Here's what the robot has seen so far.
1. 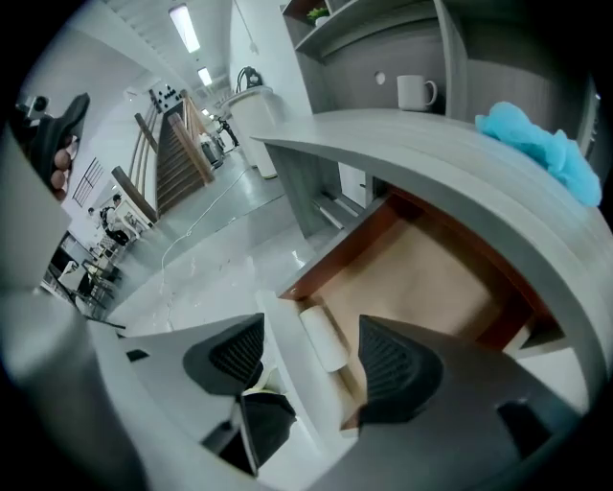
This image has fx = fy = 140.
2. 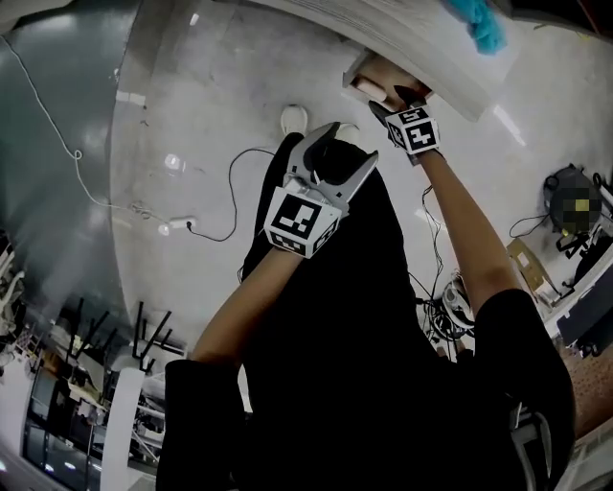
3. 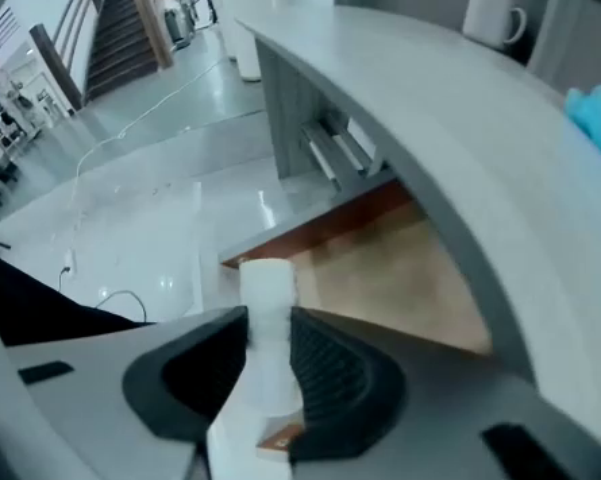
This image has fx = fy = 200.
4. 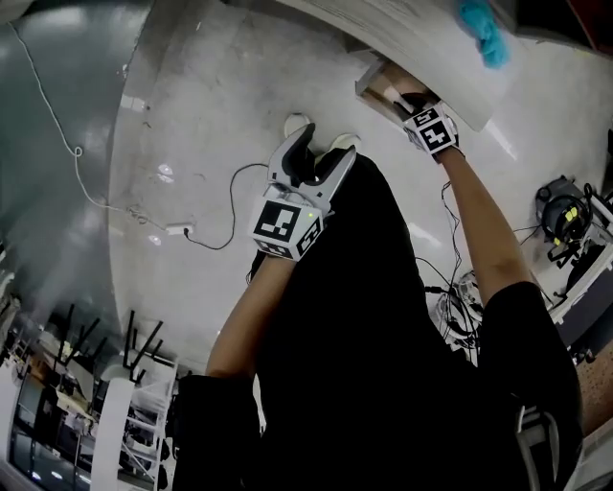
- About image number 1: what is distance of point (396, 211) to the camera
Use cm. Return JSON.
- {"estimate_cm": 17.1}
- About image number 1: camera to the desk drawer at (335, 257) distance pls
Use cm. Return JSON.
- {"estimate_cm": 18.4}
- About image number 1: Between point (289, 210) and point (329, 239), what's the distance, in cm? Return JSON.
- {"estimate_cm": 38.2}
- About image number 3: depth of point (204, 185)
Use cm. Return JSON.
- {"estimate_cm": 100.9}
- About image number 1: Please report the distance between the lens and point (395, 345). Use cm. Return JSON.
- {"estimate_cm": 4.9}
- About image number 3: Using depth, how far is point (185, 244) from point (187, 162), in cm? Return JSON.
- {"estimate_cm": 46.8}
